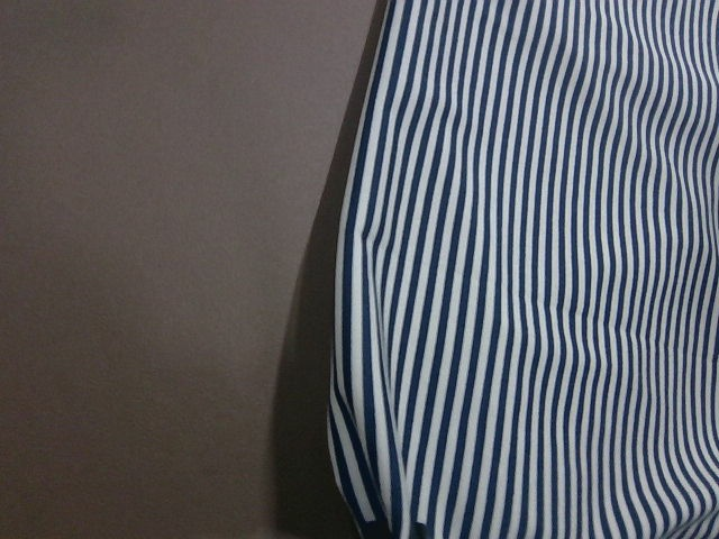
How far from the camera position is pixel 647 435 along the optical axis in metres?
0.214

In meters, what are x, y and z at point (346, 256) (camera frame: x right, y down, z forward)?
(-0.004, -0.005, 0.169)

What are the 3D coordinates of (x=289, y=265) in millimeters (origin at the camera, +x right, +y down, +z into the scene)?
(-23, -2, 173)

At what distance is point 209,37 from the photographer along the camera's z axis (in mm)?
174

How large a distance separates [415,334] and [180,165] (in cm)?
9.5

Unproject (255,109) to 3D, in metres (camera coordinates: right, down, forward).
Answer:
(-0.035, -0.055, 0.176)

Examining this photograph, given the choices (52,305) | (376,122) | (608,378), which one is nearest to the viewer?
(52,305)

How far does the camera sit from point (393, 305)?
180 millimetres

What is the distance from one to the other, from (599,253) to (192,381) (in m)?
0.168

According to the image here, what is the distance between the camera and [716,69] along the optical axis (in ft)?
0.876

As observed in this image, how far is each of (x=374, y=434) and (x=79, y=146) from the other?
0.395 ft

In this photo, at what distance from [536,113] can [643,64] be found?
0.071 m

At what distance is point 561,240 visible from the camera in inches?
8.35

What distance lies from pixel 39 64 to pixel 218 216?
0.222ft

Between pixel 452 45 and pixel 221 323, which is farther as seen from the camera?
pixel 452 45

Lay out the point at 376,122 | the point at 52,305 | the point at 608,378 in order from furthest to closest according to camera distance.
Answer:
the point at 608,378, the point at 376,122, the point at 52,305

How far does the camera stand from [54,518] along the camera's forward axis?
0.456ft

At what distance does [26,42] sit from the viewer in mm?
154

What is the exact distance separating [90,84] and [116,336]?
77 mm

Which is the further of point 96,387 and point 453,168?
point 453,168

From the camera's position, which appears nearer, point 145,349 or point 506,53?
point 145,349

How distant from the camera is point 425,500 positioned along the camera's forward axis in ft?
0.565

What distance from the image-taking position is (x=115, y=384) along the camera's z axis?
149 mm
